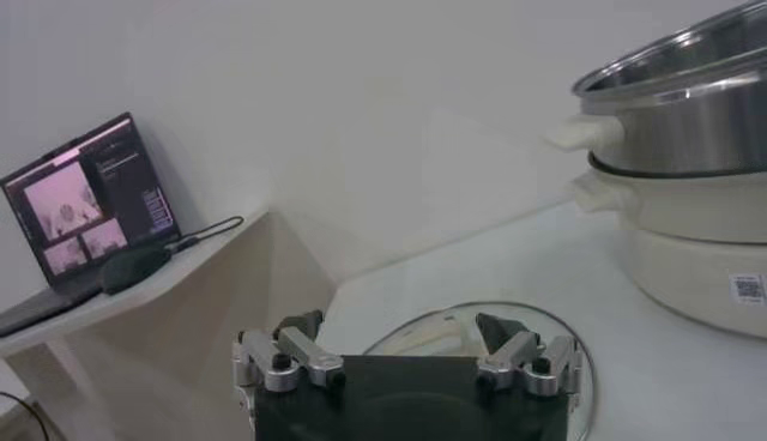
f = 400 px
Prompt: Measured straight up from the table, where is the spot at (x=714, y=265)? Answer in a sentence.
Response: It's 7.5 centimetres up.

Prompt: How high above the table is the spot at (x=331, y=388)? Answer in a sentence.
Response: Its height is 21.5 centimetres.

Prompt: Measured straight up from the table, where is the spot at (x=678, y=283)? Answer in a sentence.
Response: Its height is 4.7 centimetres.

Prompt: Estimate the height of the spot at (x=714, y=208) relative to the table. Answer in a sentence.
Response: Its height is 12.6 centimetres.

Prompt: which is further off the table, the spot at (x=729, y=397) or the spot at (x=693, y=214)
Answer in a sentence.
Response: The spot at (x=693, y=214) is higher.

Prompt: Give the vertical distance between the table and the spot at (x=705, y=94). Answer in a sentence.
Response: Its height is 20.8 centimetres.

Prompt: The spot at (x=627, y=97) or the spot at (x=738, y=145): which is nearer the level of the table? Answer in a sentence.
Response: The spot at (x=738, y=145) is lower.

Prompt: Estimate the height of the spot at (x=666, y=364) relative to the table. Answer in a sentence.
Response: It's 0.0 centimetres up.

